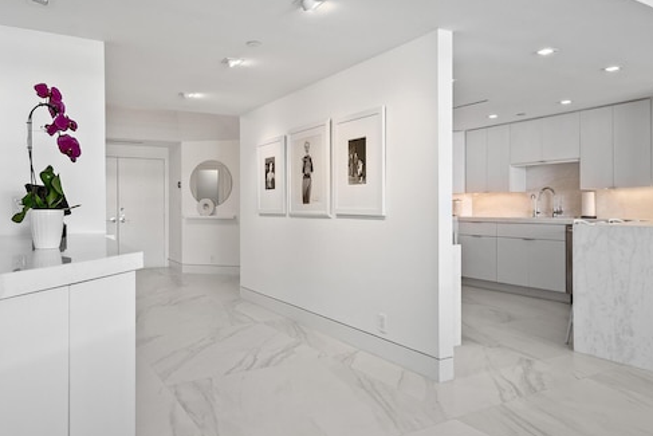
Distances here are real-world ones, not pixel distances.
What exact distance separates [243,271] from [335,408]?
3258mm

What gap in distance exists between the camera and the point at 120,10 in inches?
105

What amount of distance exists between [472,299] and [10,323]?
17.6 feet

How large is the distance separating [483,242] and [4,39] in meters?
5.76

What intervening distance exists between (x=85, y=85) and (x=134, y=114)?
14.7ft

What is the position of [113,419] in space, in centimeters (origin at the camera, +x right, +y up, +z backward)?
(-75, -70, -160)

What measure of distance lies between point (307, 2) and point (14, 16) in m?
1.80

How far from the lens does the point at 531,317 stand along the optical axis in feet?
16.2

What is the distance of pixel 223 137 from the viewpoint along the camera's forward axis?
7843 millimetres

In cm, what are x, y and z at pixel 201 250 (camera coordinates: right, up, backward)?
(-212, -55, -785)

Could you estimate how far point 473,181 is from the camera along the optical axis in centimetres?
705

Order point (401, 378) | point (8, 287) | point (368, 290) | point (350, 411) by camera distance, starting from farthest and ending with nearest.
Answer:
point (368, 290), point (401, 378), point (350, 411), point (8, 287)

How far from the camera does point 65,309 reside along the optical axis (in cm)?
139

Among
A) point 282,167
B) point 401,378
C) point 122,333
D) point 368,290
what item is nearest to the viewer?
point 122,333

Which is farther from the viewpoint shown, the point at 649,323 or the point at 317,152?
the point at 317,152

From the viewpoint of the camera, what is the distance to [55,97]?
210cm

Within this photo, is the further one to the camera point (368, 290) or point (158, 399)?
point (368, 290)

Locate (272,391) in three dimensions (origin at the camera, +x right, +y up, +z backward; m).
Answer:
(-0.33, -1.05, -2.85)

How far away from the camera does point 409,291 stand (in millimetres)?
3317

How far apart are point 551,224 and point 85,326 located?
549 cm

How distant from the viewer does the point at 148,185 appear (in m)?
8.23

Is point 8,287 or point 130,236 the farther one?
point 130,236

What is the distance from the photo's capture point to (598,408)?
2714 mm
